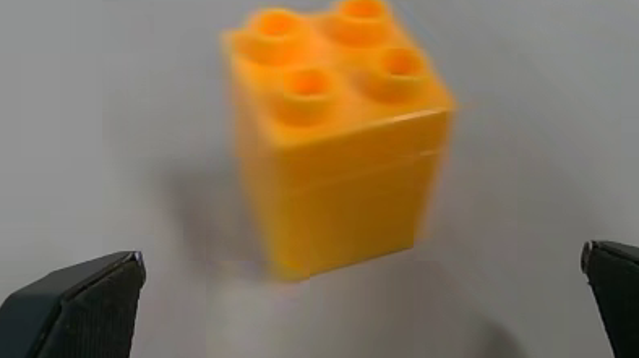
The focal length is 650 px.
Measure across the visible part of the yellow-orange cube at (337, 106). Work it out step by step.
Actual size: about 4.9 cm
Opposite edges: (311, 14), (380, 254)
Size in the image = sqrt((380 - 311)^2 + (254 - 14)^2) = 250 px
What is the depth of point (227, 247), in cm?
13.5
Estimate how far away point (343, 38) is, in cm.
11.9
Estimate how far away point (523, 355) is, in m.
0.12
